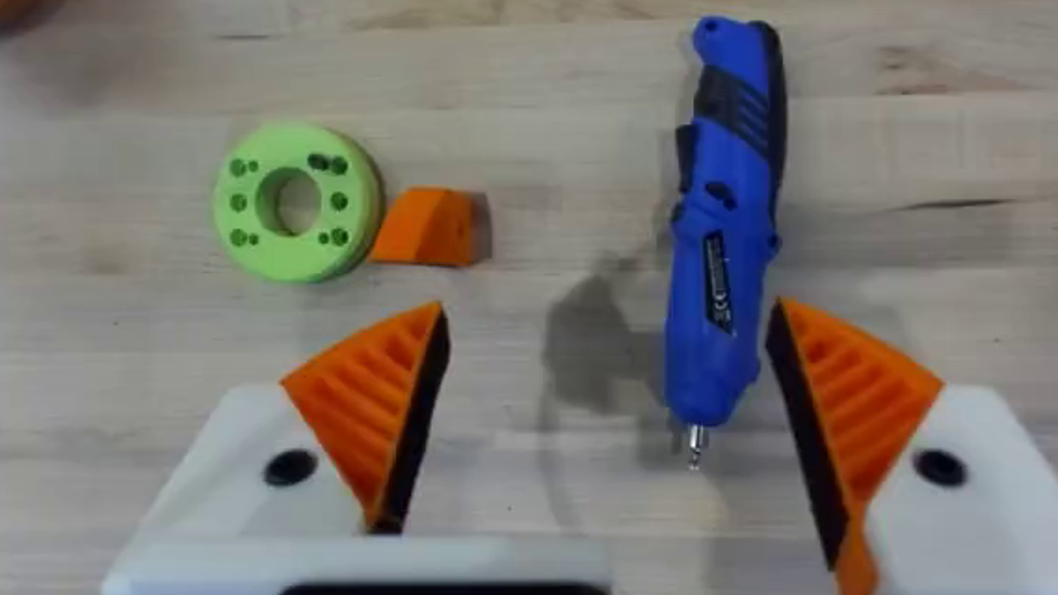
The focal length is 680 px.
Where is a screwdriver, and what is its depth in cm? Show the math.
Position in the image: (731, 144)
Opposite edges: (714, 426), (737, 21)
Span in the image = √((737 - 714)² + (426 - 21)²) = 406 px
True span ≈ 19.9 cm
Distance = focal length × true span / span in the image = 680 × 19.9 / 406 = 33.3 cm
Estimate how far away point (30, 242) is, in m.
0.405
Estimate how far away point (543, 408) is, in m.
0.378
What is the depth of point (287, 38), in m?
0.389
